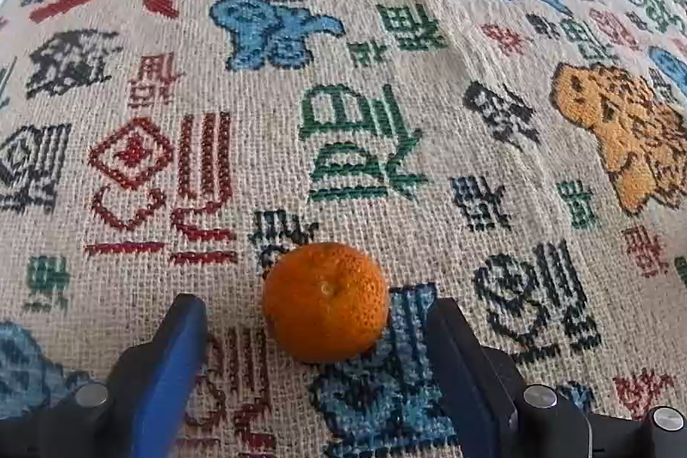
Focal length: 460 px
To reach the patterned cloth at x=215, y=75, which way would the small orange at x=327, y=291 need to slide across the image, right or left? Left.
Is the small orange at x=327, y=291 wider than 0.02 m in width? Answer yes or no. Yes.
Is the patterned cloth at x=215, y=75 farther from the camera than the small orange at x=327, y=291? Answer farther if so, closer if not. Farther.
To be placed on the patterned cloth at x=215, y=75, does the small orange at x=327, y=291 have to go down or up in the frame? Up.
